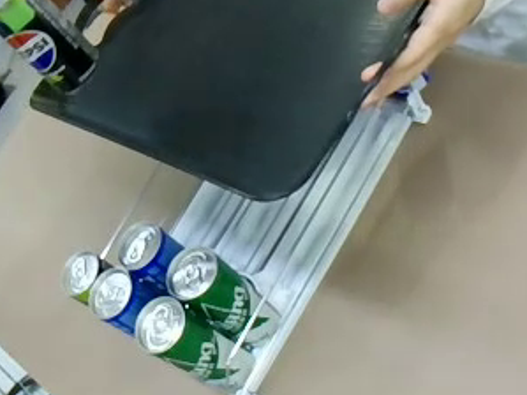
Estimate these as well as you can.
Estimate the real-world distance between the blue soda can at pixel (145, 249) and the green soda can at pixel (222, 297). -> 9.2cm
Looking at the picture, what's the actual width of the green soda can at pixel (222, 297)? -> 5.2cm
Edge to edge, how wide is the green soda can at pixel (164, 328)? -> 4.4cm
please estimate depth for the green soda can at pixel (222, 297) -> 56.3cm
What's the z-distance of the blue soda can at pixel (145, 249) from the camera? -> 59.5cm
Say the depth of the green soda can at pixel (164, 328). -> 54.4cm
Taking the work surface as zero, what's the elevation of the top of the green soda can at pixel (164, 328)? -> 14.6cm
